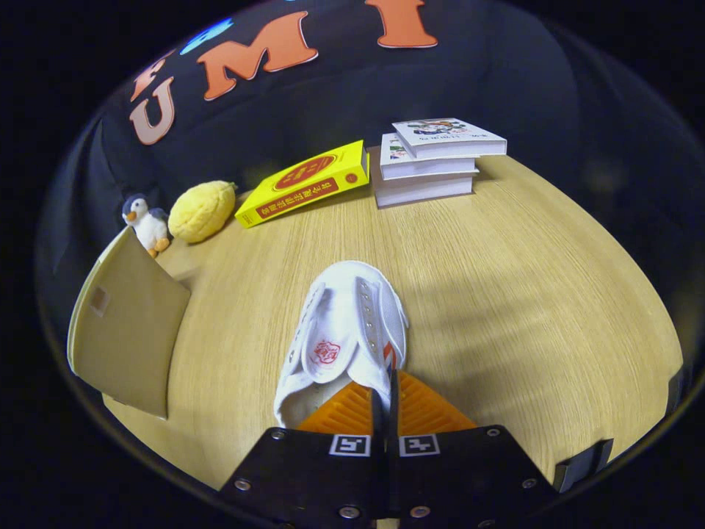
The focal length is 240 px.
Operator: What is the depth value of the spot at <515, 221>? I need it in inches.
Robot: 10.4 in
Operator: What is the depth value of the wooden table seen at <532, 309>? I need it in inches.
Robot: 6.8 in
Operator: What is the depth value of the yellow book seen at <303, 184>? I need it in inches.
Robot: 14.6 in
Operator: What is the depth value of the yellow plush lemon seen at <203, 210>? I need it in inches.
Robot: 16.4 in
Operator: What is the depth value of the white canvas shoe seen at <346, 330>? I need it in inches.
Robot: 5.7 in
